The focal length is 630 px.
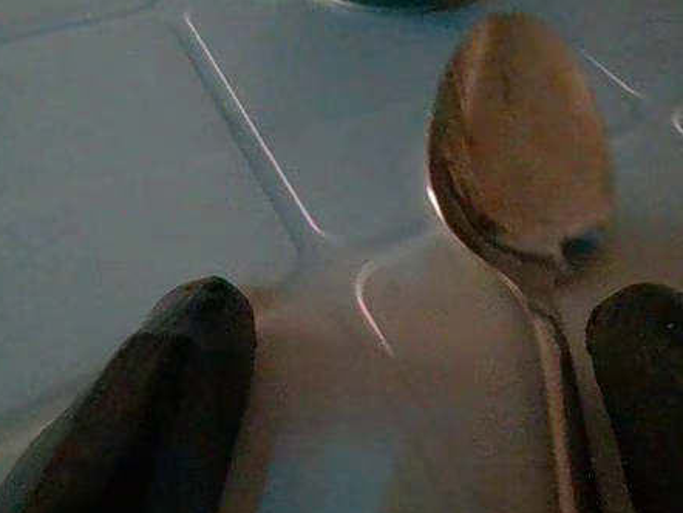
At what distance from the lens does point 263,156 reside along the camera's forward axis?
5.15 inches

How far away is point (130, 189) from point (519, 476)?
0.087m

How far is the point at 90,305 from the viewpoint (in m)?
0.104

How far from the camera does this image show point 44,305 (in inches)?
4.07

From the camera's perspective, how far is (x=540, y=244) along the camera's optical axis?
0.112 m

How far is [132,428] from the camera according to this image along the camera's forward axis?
64 millimetres

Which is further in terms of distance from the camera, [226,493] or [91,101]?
[91,101]

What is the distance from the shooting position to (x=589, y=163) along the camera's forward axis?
119mm

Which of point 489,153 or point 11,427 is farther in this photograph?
point 489,153

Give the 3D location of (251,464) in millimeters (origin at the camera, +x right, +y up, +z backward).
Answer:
(-13, -30, -90)

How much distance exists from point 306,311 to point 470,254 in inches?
1.32

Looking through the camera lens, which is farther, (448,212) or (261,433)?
(448,212)

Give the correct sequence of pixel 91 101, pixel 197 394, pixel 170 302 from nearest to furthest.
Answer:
pixel 197 394, pixel 170 302, pixel 91 101

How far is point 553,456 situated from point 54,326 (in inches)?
3.15

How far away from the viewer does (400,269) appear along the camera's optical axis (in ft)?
0.377

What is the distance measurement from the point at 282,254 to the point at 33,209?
4.6 centimetres

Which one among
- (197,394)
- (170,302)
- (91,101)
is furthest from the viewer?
(91,101)

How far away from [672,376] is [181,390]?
5.9 cm

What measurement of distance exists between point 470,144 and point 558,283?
0.031 m

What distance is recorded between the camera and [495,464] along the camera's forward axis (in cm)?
9.1

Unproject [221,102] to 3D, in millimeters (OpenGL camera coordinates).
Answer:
(-27, 34, -142)

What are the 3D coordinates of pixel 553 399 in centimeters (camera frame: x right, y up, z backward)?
(3.4, -2.3, -9.8)

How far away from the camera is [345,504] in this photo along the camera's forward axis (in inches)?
3.44
